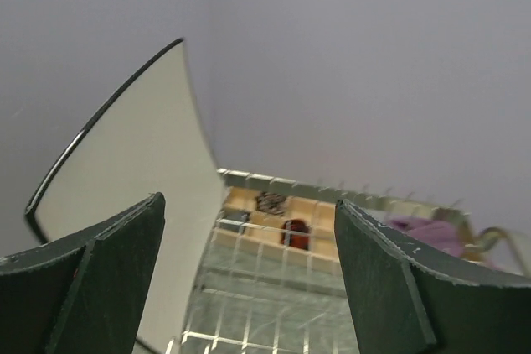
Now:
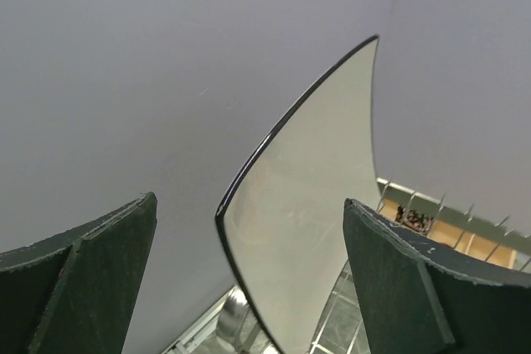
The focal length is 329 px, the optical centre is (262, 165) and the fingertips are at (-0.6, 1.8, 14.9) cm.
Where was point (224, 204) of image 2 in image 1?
[33, 204]
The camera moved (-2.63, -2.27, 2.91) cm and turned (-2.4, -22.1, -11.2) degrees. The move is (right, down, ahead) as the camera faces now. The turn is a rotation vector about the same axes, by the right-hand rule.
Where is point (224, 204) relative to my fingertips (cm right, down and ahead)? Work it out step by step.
Same point in image 1: (33, 204)
Lens distortion: small
Corrected for the turn = (33, 204) rotated by (2.4, 22.1, 11.2) degrees = (186, 158)
Shift in y = 158 - 204 = -46 px
Pixels from centre = 158 - 165 = -7 px
Depth = (focal length * move down - pixels from centre * move ahead) / shift = (329 * (-2.27) - (-7) * 2.91) / (-46) = (-746.83 - (-20.37)) / (-46) = -726.46 / (-46) = 15.8 cm
Right of the camera = (x - centre x) * depth / focal length = (224 - 262) * 15.8 / 329 = -1.8 cm
Down from the camera = (y - centre y) * depth / focal length = (204 - 165) * 15.8 / 329 = 1.9 cm
From the fingertips = (right, down, depth) - fingertips = (-1.8, 1.9, 15.8) - (-0.6, 1.8, 14.9) = (-1.2, 0.1, 0.9) cm
Between the fingers? yes
